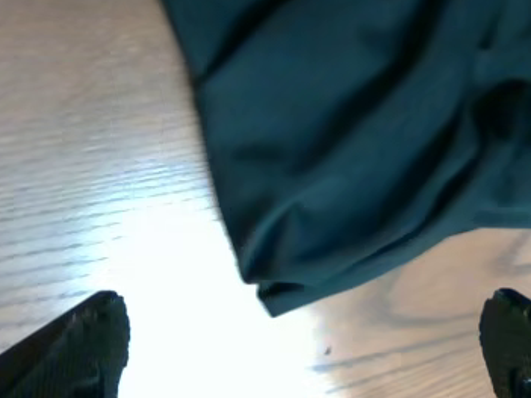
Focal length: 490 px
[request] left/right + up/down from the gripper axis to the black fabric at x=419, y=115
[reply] right: 6.2 cm; down: 3.4 cm
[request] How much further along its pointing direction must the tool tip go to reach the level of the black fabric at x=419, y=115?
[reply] ~18.0 cm
